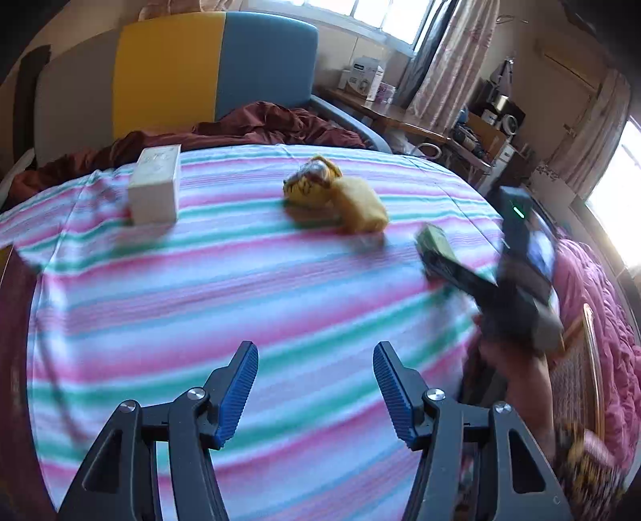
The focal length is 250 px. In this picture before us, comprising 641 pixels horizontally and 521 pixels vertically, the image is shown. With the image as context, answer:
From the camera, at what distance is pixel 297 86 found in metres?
0.724

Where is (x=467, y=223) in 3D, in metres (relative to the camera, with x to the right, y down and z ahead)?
(0.304, -0.112, 0.415)

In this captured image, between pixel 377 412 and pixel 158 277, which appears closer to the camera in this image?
pixel 377 412

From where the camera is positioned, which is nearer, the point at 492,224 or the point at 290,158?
the point at 290,158

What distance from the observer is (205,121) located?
669 mm

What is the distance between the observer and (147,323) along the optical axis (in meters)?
0.155

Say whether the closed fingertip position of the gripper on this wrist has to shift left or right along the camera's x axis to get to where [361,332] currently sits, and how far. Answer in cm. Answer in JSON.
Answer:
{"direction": "right", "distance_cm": 4.0}

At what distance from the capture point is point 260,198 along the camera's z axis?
0.287 m

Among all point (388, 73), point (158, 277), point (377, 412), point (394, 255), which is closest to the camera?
point (377, 412)

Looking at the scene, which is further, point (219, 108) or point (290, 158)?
point (219, 108)

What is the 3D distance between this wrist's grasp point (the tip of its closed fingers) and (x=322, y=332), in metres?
0.064

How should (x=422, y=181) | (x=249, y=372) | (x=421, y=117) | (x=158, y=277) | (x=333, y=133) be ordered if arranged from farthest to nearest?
(x=421, y=117) > (x=333, y=133) > (x=422, y=181) > (x=158, y=277) > (x=249, y=372)

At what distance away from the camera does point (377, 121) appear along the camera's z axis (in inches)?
31.20

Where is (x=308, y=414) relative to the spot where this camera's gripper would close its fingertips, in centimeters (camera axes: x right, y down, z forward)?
(-0.4, 5.6, 1.9)

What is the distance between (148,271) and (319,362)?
0.542 feet

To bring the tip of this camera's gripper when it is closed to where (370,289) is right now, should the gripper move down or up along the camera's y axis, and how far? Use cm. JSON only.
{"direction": "up", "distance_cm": 2.5}

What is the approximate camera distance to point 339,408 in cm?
15.6

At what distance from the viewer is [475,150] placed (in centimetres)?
126.8

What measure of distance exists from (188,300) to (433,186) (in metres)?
0.518

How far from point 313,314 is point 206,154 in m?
0.312

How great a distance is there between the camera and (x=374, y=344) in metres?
0.198

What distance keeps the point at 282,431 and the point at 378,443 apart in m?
0.070

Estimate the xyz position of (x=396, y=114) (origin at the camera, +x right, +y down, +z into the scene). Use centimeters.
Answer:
(38.4, -77.8, 92.5)

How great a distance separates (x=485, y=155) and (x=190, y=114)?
1.824 metres

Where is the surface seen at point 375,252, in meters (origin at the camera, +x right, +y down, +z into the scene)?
(0.070, -0.031, 0.275)

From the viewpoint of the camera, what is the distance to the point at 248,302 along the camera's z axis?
0.194 meters

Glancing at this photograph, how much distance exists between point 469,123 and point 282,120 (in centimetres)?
197.1
